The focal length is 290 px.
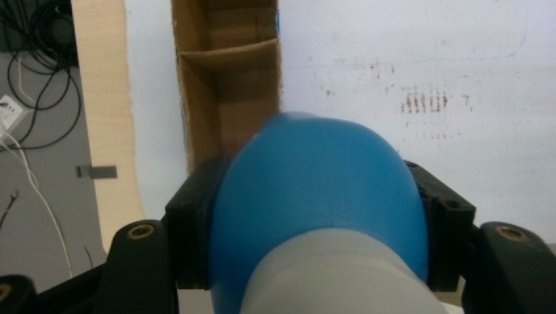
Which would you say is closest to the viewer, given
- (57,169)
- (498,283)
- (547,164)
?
(498,283)

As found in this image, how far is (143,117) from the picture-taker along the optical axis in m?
0.447

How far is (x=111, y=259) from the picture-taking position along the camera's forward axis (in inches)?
2.38

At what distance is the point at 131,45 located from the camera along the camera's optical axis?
43.1 centimetres

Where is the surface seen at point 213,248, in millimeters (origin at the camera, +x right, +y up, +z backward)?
(-17, -25, -76)

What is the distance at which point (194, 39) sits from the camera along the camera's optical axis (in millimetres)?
335

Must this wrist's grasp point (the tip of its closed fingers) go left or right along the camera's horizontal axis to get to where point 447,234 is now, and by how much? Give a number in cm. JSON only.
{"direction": "right", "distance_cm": 3.6}

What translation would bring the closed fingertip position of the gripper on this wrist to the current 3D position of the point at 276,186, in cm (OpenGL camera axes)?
(-1.0, 0.0, 4.2)

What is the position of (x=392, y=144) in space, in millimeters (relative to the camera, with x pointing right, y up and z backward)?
(184, 21, -455)

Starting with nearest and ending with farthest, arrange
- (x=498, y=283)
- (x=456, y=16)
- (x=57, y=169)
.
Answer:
(x=498, y=283) < (x=456, y=16) < (x=57, y=169)

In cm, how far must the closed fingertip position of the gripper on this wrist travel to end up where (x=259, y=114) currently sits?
33.3

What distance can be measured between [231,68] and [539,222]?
55.7cm

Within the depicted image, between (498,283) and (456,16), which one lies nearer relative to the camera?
(498,283)

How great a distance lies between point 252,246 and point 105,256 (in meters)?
1.374

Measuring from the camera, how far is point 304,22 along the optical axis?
42.3 centimetres

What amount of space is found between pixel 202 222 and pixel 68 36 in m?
1.309

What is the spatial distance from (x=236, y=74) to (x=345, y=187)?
1.268 ft

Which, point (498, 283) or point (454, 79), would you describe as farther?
point (454, 79)

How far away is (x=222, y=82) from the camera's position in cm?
42.9

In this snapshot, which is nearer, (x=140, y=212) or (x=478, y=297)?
(x=478, y=297)

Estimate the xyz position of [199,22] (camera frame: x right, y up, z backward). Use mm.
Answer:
(-100, 173, -364)

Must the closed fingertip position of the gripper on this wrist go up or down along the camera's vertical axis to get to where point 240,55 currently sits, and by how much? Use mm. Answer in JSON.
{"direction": "up", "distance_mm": 114}

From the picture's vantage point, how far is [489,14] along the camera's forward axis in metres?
0.424

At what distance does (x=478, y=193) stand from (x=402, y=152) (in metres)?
0.145

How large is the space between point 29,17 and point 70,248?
903mm

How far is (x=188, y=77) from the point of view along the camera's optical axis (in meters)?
0.289

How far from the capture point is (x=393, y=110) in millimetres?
444
